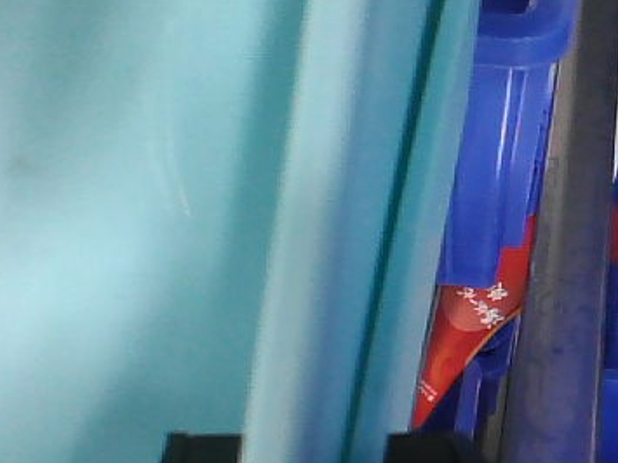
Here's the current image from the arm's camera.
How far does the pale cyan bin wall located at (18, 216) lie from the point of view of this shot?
Roughly 203 millimetres.

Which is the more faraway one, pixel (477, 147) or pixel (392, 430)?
Looks like pixel (477, 147).

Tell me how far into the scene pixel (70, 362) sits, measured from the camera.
Its depth is about 201 millimetres.

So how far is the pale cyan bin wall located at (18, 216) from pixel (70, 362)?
Just about 36 millimetres.

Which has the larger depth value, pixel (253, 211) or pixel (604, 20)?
I think pixel (604, 20).

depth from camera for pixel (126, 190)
Maybe 201 millimetres.

